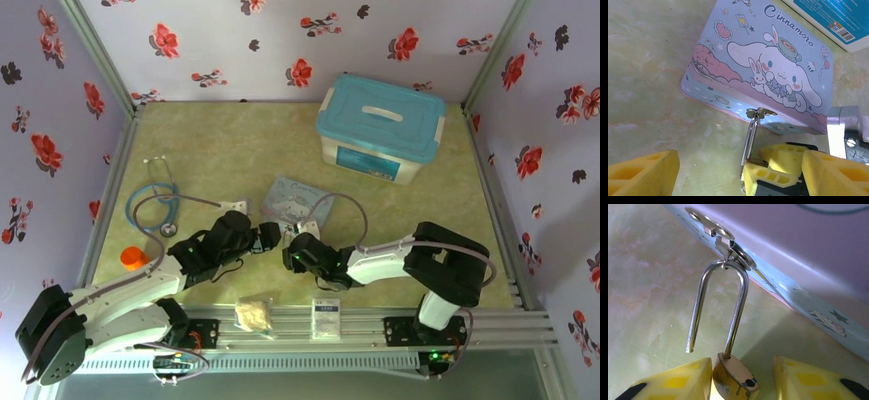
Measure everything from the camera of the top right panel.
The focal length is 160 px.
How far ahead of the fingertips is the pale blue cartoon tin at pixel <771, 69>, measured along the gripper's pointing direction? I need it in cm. about 9.0 cm
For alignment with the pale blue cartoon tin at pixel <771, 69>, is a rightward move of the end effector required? yes
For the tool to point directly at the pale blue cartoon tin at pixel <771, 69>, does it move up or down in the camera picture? up
